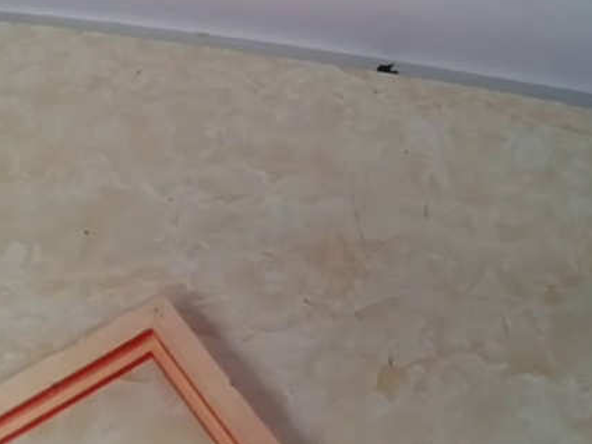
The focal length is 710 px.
Relative to the camera, the point at column 423, row 359 sits at a depth of 37.3 cm.
Relative to the camera, the point at column 76, row 111 sits at a depth of 45.8 cm.
Relative to the camera, the point at column 217, row 152 sits at a depth of 44.6 cm.
Relative to the camera, the point at column 81, row 173 sits at a depth of 42.6 cm.
